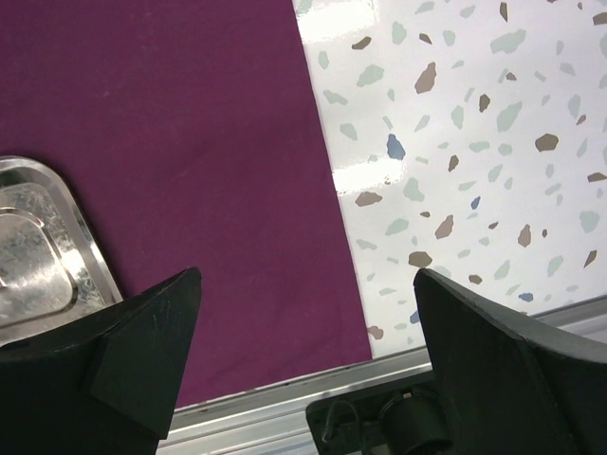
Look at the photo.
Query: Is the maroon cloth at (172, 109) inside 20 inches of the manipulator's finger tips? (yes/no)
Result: Yes.
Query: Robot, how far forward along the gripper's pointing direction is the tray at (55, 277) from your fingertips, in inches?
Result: Roughly 3.1 inches.
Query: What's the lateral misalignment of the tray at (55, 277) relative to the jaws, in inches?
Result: 7.9 inches to the left.
